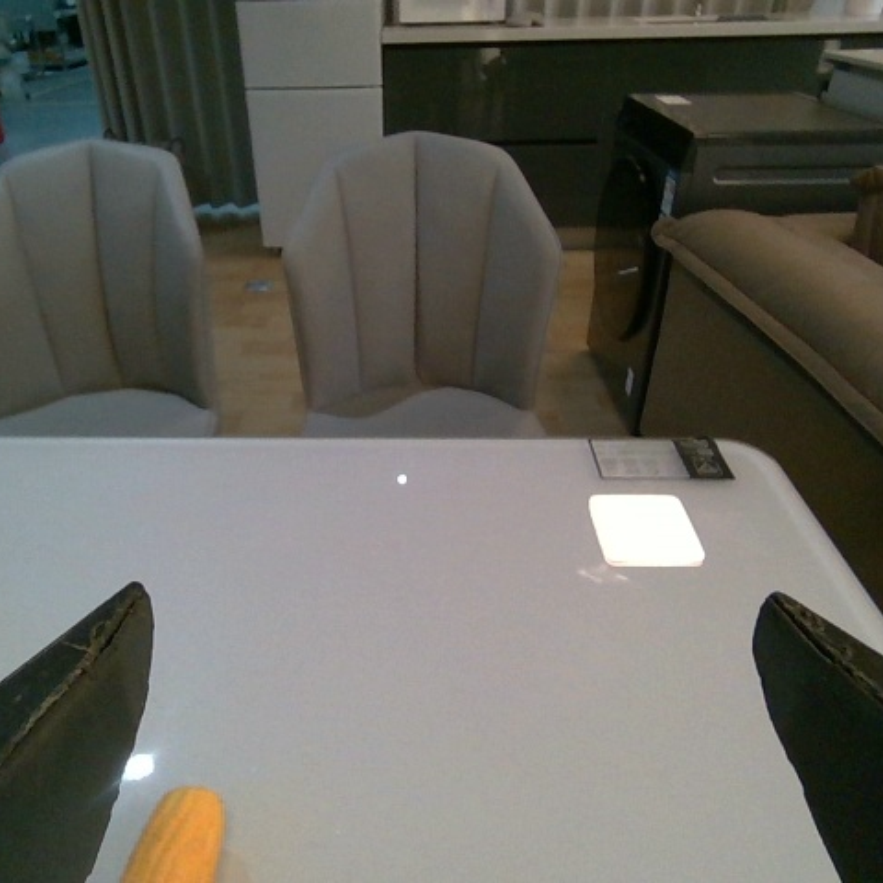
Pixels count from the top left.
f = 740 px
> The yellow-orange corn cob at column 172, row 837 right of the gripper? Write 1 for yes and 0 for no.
0
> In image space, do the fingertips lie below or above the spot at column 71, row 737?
above
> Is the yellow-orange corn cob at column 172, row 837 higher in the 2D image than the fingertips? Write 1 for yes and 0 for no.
0
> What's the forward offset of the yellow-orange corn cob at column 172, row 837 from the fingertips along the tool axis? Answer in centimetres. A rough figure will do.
15 cm
